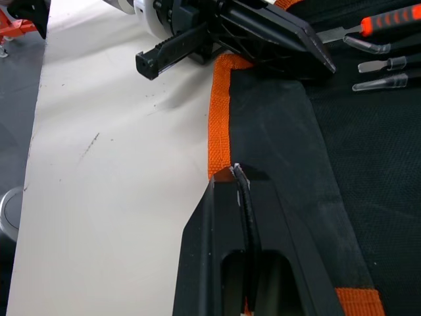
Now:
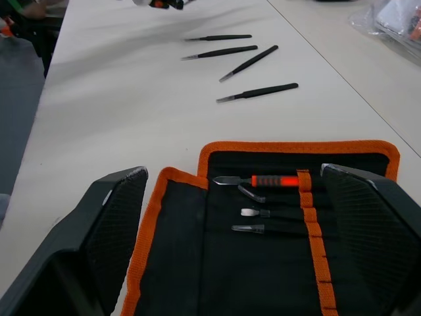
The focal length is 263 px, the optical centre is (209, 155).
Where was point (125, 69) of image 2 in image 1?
out of view
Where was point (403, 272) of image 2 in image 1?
on the gripper
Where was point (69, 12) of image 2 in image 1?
out of view
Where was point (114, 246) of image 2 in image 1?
on the gripper
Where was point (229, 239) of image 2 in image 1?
[356, 102]
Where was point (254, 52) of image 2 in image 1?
out of view
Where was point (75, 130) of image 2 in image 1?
[95, 43]
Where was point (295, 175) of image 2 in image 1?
out of view
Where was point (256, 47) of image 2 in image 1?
out of view
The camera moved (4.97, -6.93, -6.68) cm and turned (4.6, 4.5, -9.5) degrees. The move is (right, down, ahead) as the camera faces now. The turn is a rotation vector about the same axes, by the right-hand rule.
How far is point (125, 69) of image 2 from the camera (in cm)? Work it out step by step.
Match in image 1: out of view, so can't triangulate
Depth ~ 37.0 cm
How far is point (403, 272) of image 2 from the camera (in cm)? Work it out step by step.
Match in image 1: it moves with the camera, so can't triangulate
Depth ~ 6.1 cm
